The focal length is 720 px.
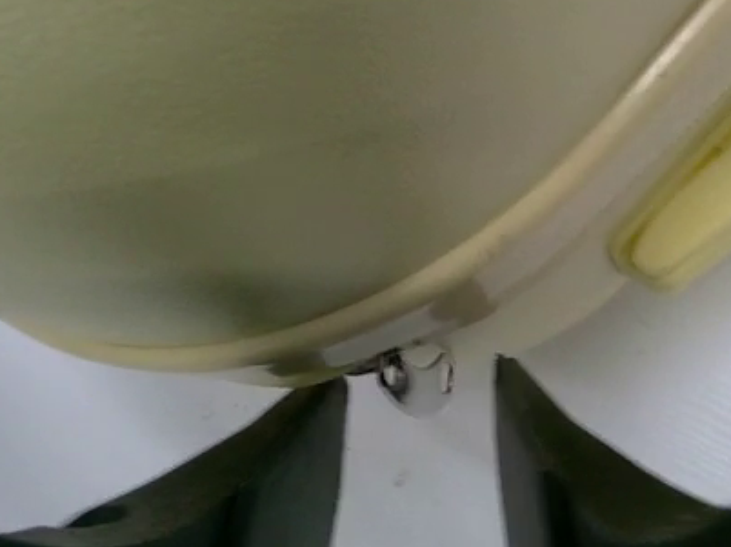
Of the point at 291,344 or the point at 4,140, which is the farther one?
the point at 291,344

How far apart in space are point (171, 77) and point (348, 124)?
0.018 meters

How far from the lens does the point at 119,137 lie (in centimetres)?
7.1

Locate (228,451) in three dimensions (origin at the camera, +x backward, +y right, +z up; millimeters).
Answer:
(-99, -18, -24)

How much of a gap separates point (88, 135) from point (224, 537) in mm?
40

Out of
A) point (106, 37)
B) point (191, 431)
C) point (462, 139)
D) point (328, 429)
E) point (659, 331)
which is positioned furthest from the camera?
point (191, 431)

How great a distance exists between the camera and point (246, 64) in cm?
6.8

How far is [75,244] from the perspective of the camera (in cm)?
8.3

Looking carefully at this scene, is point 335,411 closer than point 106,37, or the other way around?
point 106,37

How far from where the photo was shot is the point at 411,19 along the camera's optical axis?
7.0cm

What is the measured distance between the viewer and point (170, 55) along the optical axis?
0.066 meters

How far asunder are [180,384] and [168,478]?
0.680 feet

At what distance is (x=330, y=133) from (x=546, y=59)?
0.026 metres

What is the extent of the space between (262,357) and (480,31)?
0.057 m

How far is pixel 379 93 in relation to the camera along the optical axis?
0.075 metres

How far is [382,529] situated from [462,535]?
1.11 inches

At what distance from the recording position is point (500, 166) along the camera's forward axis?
9.0 centimetres

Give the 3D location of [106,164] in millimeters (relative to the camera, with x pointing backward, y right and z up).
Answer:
(-73, -25, 11)

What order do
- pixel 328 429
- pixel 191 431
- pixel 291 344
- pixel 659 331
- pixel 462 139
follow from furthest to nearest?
1. pixel 191 431
2. pixel 659 331
3. pixel 328 429
4. pixel 291 344
5. pixel 462 139

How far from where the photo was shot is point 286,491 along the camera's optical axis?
0.310 ft

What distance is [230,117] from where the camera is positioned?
72 mm

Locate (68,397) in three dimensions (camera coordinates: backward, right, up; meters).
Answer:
(-0.318, -0.125, -0.052)
